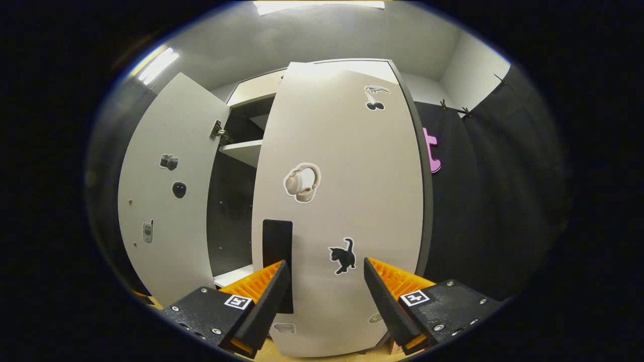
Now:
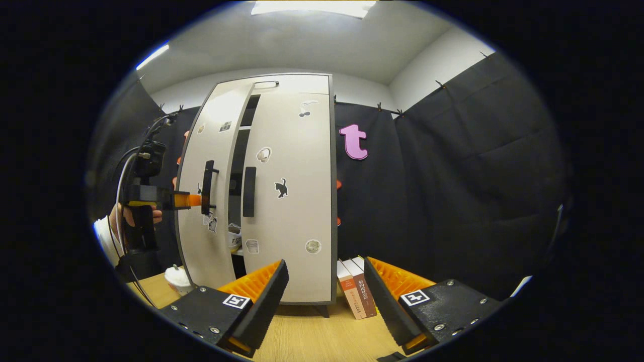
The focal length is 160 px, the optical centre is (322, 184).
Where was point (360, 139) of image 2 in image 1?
[431, 145]
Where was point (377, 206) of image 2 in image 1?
[450, 232]
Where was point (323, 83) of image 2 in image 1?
[386, 69]
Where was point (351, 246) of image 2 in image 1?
hidden
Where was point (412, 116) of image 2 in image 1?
[481, 115]
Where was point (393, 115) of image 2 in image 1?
[460, 115]
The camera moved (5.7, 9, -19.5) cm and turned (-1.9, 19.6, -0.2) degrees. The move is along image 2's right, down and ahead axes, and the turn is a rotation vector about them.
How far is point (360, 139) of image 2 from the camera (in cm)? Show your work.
Match in image 1: (431, 145)
Lens distortion: too large to triangulate
Depth by eye ≈ 103.8 cm
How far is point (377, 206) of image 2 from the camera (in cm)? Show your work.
Match in image 1: (450, 232)
Lens distortion: too large to triangulate
Depth by eye ≈ 93.9 cm
